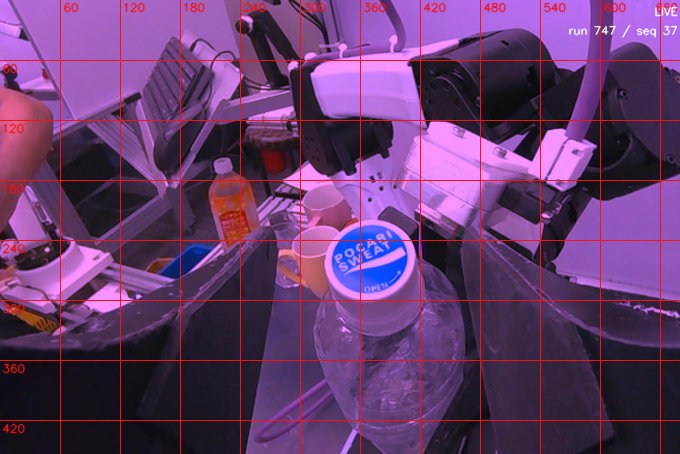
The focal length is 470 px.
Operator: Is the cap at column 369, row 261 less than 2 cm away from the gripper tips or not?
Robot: Yes
